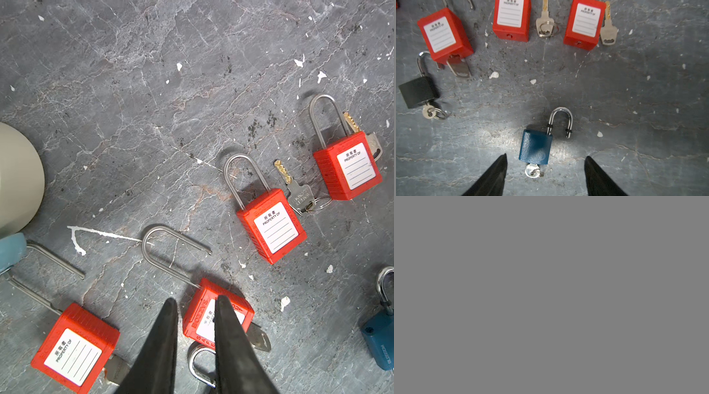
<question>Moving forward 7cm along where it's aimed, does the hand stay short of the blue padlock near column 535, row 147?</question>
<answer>nope</answer>
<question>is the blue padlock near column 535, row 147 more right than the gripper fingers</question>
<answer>nope</answer>
